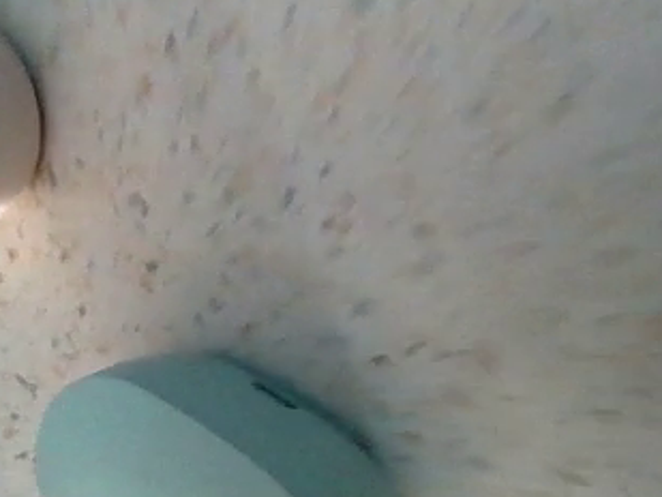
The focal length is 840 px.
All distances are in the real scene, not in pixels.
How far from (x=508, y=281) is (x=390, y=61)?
0.03m

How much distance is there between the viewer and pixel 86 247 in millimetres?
155

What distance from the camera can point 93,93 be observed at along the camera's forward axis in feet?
0.49

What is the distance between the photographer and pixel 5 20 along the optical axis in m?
0.16

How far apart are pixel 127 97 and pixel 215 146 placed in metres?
0.02

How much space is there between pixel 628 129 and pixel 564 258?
0.02 metres

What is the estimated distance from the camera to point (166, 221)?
14.4cm

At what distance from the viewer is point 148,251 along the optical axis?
0.481 feet

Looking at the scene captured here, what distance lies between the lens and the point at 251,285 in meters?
0.14

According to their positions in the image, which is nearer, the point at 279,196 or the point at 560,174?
the point at 560,174

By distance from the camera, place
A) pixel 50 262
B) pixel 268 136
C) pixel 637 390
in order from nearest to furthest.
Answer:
1. pixel 637 390
2. pixel 268 136
3. pixel 50 262

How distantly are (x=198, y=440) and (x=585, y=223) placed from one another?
2.36 inches

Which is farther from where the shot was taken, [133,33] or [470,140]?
[133,33]

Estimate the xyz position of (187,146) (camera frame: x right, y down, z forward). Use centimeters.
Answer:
(-2.3, -1.6, 13.9)

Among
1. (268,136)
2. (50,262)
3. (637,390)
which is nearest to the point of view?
(637,390)

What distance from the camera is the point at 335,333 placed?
12.8 centimetres

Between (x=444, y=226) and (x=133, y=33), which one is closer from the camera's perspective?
(x=444, y=226)

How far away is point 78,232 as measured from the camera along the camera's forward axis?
0.16 meters

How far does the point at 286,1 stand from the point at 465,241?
0.144ft

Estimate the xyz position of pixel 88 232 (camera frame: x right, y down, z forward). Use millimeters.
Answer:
(-44, -3, 154)

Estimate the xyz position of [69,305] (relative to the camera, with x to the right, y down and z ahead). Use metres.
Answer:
(-0.049, 0.011, 0.160)

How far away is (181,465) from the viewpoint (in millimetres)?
119

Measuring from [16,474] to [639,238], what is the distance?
13.8 cm
